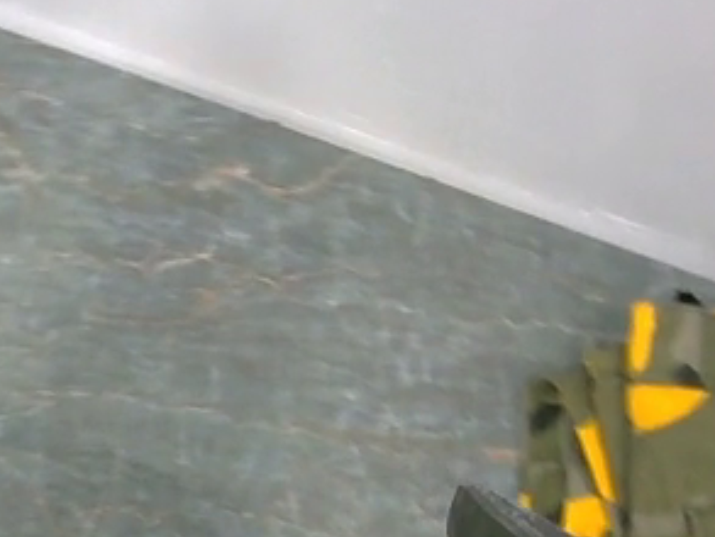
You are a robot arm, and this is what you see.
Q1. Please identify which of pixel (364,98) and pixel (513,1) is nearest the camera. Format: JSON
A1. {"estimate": "pixel (513,1)"}

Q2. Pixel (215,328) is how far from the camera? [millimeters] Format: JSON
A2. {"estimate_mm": 557}

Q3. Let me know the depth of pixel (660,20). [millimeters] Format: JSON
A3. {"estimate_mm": 518}

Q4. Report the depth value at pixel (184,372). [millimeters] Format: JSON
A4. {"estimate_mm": 540}

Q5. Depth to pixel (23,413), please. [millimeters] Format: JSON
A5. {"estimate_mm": 507}

